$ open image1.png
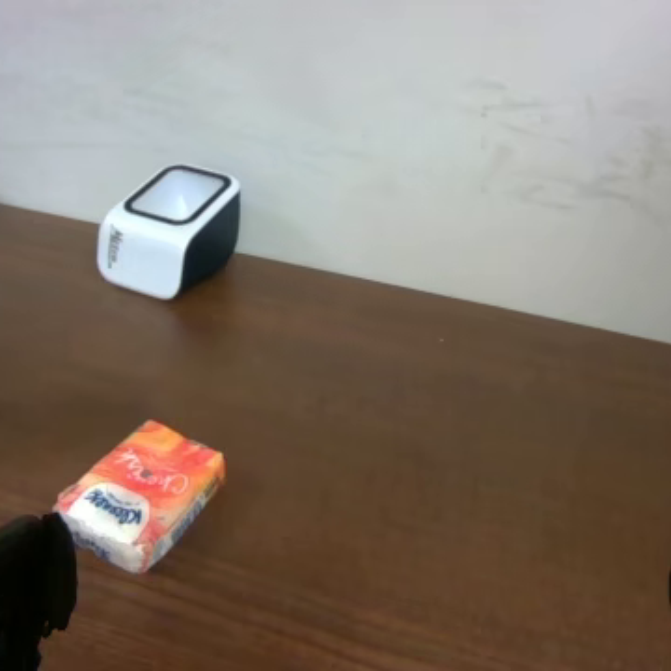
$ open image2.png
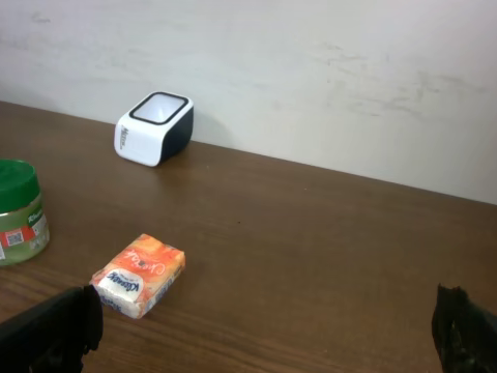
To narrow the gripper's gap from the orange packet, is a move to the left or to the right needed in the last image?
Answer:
left
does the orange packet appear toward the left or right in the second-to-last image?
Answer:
left
